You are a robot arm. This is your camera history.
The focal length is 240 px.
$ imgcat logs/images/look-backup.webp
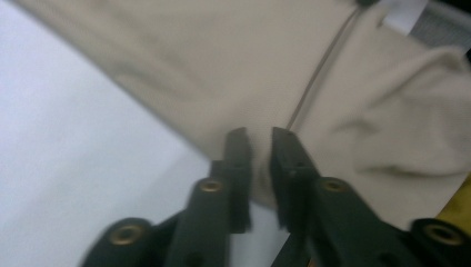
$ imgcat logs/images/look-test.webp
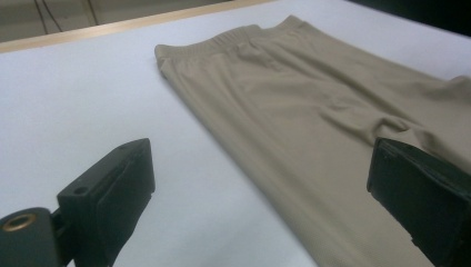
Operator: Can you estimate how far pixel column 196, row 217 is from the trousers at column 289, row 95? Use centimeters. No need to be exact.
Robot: about 18 centimetres
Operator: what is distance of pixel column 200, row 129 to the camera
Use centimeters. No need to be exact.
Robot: about 23 centimetres
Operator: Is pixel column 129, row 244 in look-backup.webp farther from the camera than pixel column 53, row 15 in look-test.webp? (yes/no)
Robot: no
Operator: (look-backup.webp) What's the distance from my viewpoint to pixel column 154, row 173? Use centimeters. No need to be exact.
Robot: about 12 centimetres
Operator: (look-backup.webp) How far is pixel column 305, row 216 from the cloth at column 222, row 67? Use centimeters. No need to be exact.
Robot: about 9 centimetres
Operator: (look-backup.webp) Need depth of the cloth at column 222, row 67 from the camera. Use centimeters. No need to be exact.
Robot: about 13 centimetres
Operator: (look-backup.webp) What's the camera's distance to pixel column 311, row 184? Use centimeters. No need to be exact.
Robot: about 7 centimetres
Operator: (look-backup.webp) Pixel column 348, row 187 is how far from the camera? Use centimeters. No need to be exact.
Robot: about 7 centimetres
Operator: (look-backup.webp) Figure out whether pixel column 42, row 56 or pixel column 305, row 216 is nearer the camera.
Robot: pixel column 305, row 216
